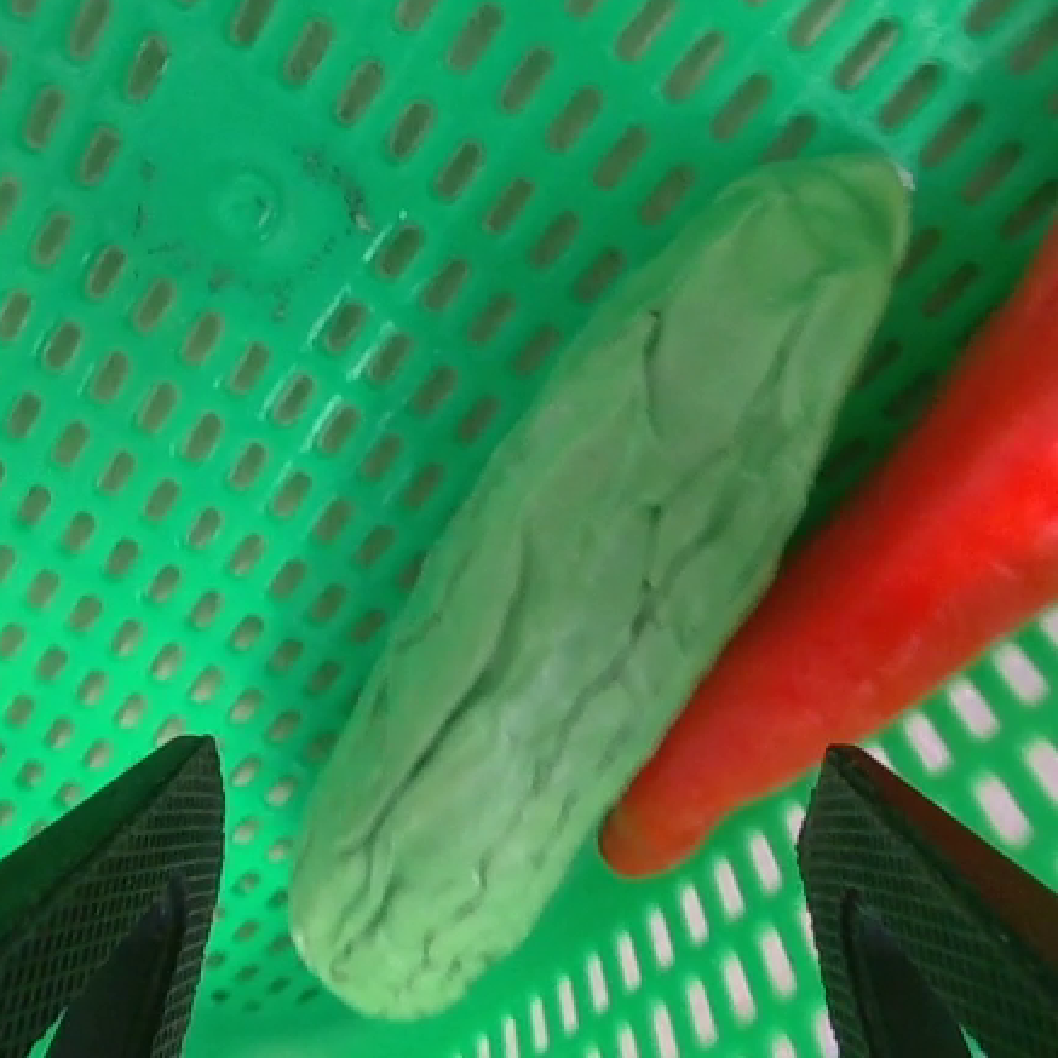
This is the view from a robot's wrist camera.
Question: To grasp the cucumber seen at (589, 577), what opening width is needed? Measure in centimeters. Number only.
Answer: 3

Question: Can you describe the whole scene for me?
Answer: The camera looks down into a bright green plastic basket full of small slots. A long, pale green object with a wrinkled surface lies diagonally across the middle, and a shiny red tapered object, like a chili pepper, rests to its right and runs out of view. Two dark gripper fingers with mesh-textured surfaces reach in from the bottom left and bottom right.

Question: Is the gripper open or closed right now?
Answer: It's open.

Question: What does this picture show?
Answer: It shows a wrinkled, pale green, elongated vegetable-like object beside a smooth red one in a green plastic basket, with two dark gripper fingers at the lower corners.

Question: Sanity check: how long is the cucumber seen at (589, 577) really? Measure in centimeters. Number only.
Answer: 12

